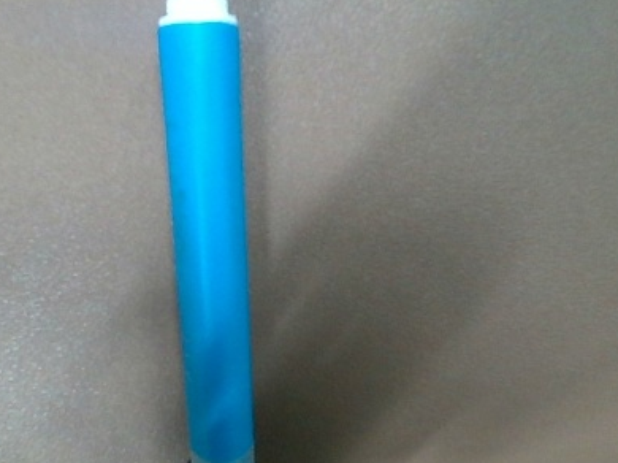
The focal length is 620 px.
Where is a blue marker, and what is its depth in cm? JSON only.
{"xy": [206, 278], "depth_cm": 12.1}
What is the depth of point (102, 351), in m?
0.148
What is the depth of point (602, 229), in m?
0.137
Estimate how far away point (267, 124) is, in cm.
13.2
